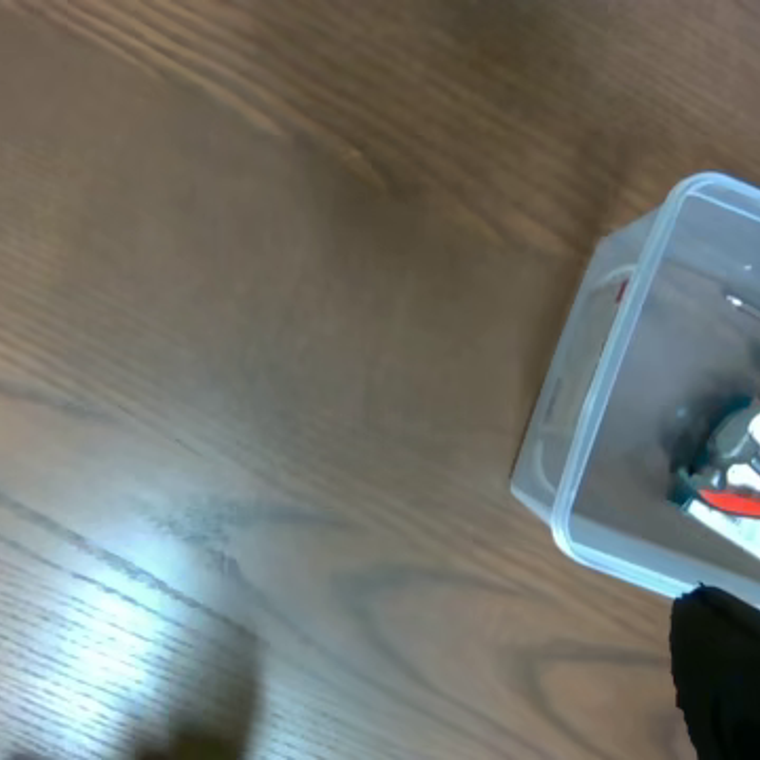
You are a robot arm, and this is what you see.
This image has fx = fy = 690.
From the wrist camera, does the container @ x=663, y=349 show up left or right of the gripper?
Right!

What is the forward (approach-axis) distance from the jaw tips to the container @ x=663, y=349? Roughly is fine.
Roughly 12 inches.

